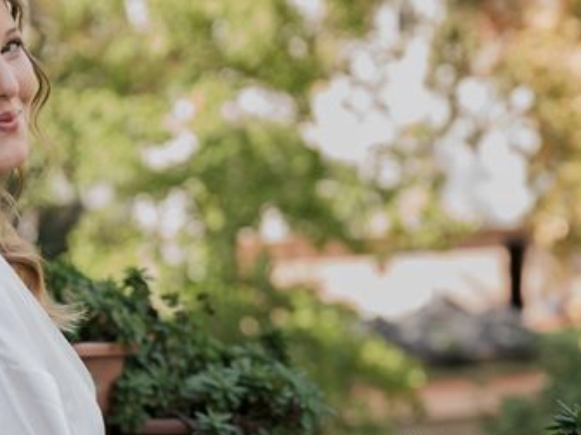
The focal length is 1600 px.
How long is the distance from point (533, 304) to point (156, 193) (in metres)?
7.10

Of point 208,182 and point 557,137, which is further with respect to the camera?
point 557,137

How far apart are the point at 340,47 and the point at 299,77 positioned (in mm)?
558

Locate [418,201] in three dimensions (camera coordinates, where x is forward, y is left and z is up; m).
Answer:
(7.84, -0.63, 0.08)

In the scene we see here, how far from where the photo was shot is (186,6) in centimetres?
742

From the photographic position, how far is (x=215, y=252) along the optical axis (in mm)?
7099

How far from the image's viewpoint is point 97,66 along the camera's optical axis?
305 inches

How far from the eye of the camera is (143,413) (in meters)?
2.45

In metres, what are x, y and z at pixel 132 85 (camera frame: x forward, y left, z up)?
(7.67, 0.75, 0.63)

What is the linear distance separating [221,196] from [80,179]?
64 centimetres

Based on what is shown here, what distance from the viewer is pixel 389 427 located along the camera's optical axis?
7.47 m

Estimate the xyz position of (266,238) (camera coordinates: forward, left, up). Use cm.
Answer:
(954, 15, -12)

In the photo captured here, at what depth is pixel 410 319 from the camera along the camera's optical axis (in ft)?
43.0

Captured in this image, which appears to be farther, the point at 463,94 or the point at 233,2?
the point at 463,94

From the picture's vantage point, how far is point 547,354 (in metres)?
7.51

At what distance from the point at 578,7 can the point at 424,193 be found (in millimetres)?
2066

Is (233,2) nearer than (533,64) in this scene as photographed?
Yes

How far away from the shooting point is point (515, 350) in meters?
13.1

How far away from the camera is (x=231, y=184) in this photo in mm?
7157

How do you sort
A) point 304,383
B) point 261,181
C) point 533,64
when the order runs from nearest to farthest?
point 304,383 < point 261,181 < point 533,64

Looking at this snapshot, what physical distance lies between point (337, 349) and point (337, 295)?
492 centimetres

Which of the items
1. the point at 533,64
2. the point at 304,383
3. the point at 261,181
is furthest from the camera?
the point at 533,64

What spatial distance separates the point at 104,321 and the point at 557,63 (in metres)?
6.45
